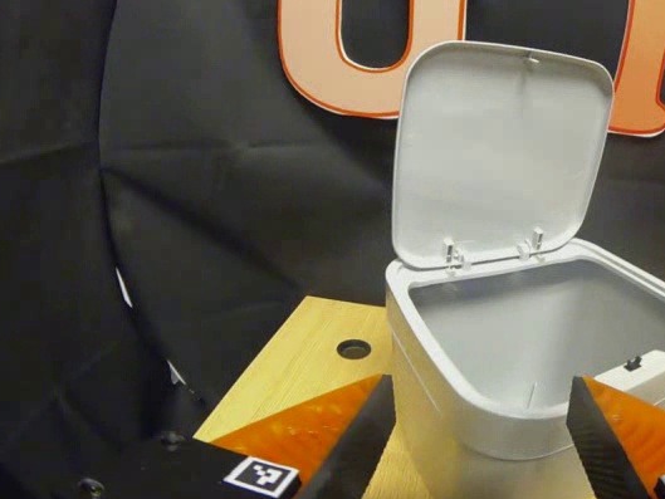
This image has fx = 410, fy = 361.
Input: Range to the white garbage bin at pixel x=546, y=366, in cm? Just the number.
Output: 43.6
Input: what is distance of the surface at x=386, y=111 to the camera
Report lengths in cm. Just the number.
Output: 50.9
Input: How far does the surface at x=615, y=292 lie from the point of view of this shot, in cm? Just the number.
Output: 31.6
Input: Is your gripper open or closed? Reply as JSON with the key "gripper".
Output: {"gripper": "open"}
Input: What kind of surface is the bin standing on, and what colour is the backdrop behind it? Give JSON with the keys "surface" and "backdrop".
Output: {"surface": "light wooden surface", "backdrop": "black"}
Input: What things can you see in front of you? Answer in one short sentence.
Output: I can see a white bin with its lid raised, a wooden surface with a dark round hole, black sheeting, parts of large orange characters and my orange and black gripper fingers.
